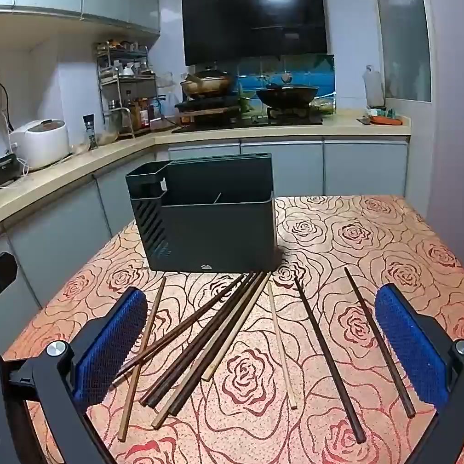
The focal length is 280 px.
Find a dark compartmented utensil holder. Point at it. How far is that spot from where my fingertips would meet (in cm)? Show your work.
Where the fingertips would meet: pixel (263, 288), depth ≈ 12.9 cm
Dark compartmented utensil holder: pixel (206, 214), depth ≈ 38.4 cm
Ahead = object depth − fingertip depth = 38.4 − 12.9 = 25.5 cm
Right of the fingertips ≈ -7.6 cm
Down from the fingertips ≈ -3.1 cm
Distance = √(ahead² + right² + down²) = √(25.5² + (-7.6)² + (-3.1)²) = 26.8 cm
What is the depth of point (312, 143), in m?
1.174
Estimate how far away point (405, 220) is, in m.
0.524
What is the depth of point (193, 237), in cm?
40.1
